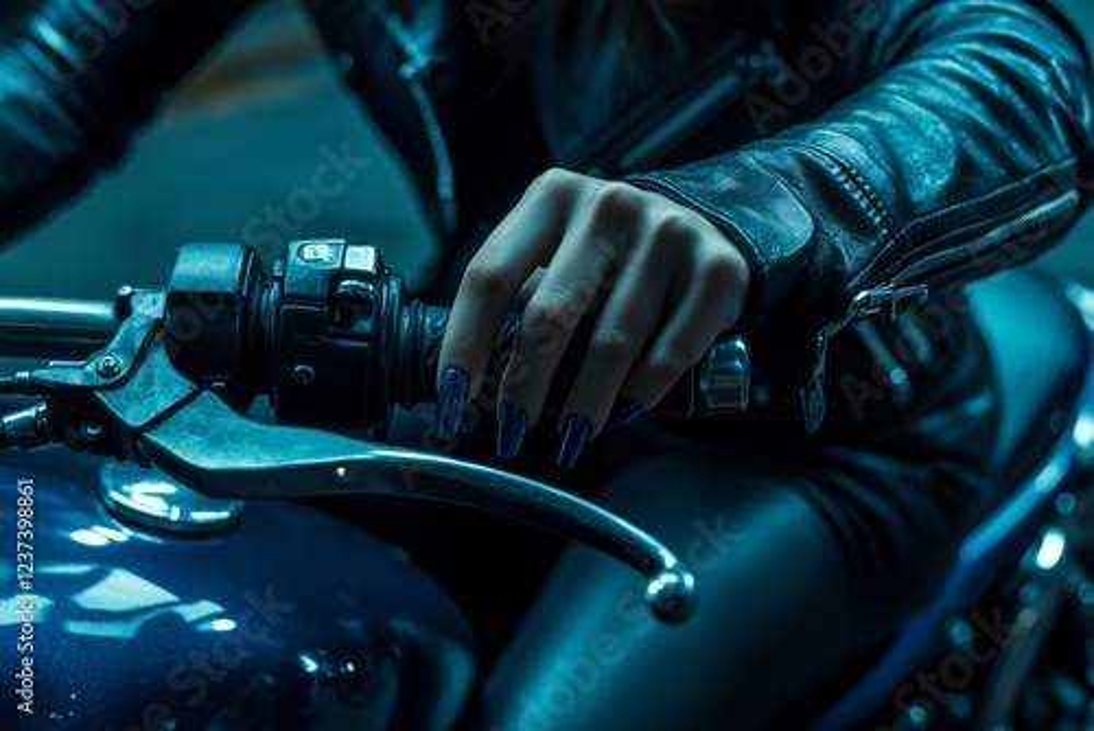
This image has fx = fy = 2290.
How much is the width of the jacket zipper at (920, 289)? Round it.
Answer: 1 centimetre.
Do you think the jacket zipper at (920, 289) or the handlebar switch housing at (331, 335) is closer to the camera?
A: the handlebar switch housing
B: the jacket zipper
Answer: A: the handlebar switch housing
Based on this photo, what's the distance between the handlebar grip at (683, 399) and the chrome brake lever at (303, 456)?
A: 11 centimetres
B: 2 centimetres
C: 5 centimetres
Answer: A: 11 centimetres
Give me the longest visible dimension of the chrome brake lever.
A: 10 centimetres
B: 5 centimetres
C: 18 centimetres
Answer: C: 18 centimetres
